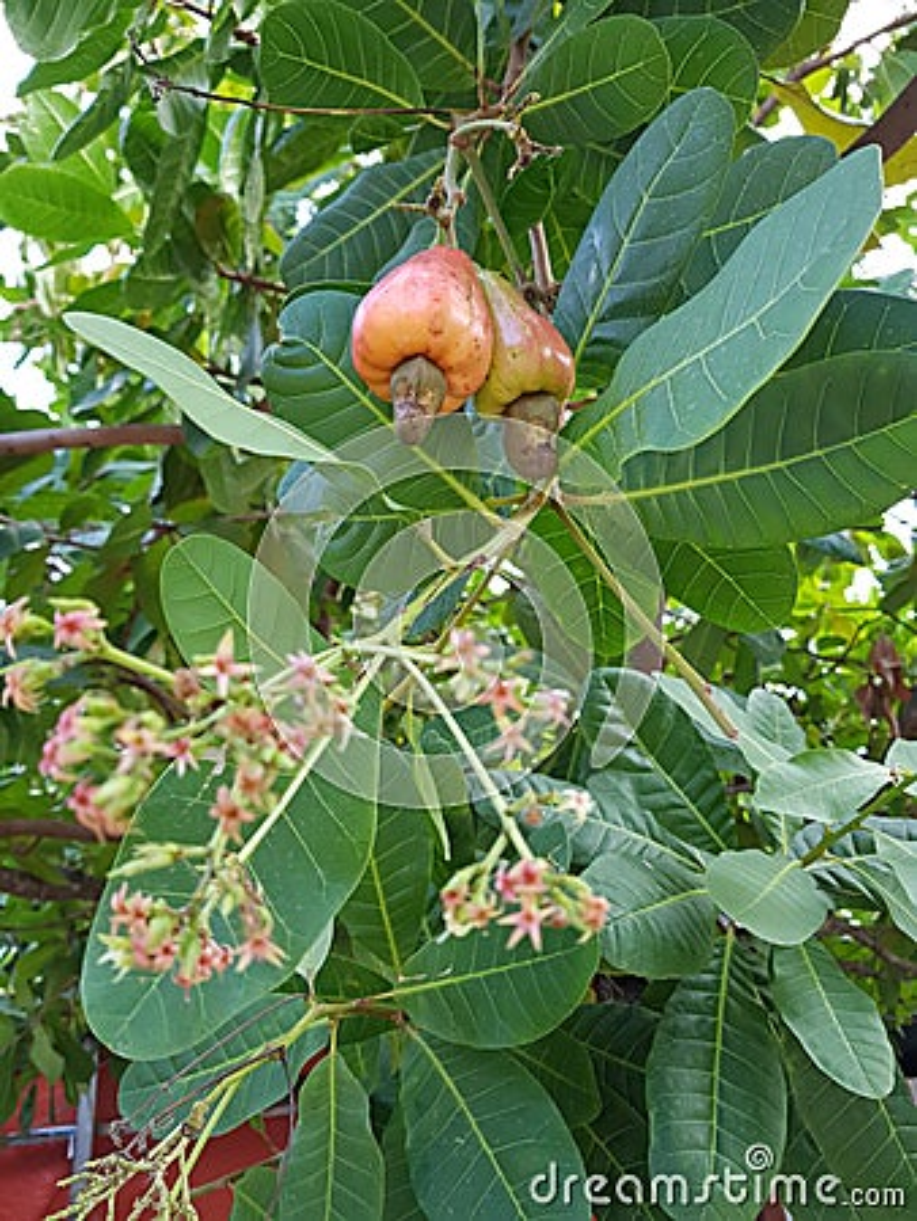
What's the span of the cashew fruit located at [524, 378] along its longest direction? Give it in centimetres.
8.6

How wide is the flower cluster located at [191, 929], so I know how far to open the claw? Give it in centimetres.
5.7

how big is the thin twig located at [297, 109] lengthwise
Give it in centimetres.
15.6

